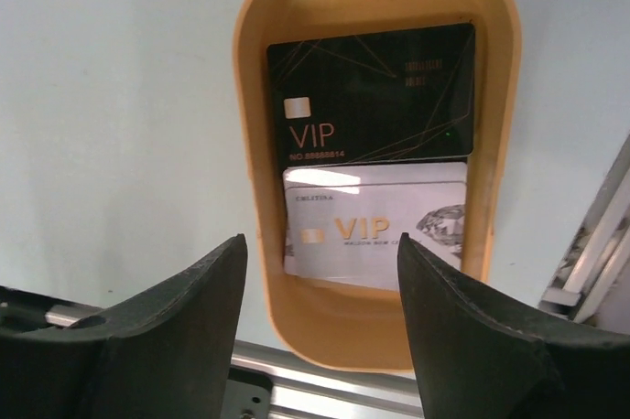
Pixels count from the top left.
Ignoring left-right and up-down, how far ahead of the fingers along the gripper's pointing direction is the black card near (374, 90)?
6.0 cm
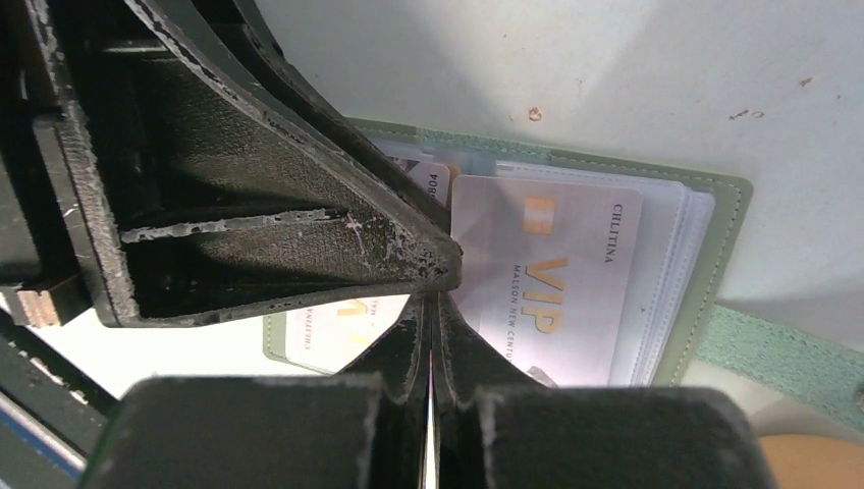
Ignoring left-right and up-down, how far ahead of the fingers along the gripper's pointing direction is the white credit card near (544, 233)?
1.2 cm
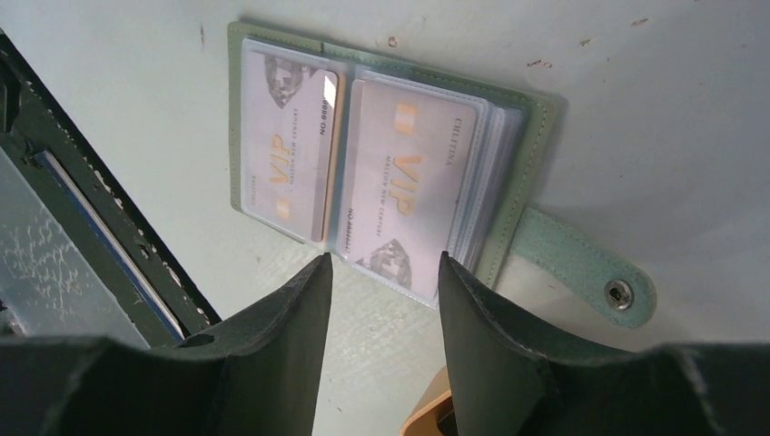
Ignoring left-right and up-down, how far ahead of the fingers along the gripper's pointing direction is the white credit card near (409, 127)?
4.1 cm
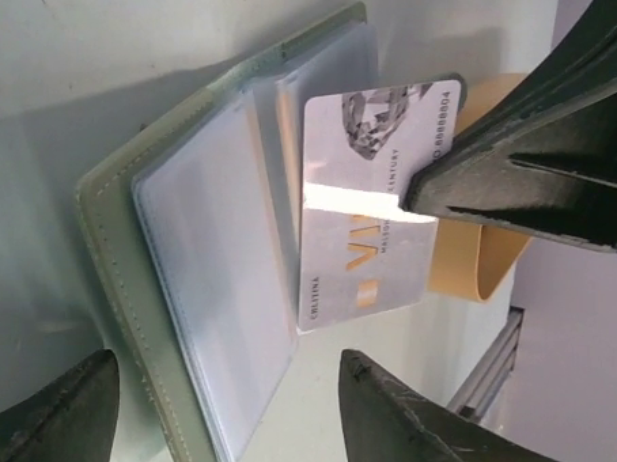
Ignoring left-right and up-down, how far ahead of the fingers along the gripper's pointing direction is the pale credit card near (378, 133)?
7.5 cm
